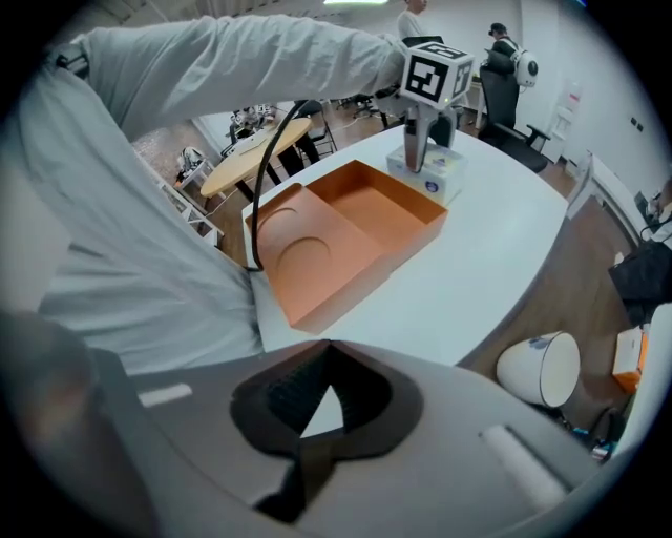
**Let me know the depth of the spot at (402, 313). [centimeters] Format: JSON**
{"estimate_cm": 18.8}

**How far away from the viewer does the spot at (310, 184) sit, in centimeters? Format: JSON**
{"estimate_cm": 27.3}

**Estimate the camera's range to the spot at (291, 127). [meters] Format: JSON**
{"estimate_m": 0.728}

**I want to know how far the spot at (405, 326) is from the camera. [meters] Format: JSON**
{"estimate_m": 0.180}

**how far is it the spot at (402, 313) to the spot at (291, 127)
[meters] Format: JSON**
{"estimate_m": 1.077}

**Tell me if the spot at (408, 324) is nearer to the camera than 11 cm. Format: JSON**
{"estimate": false}

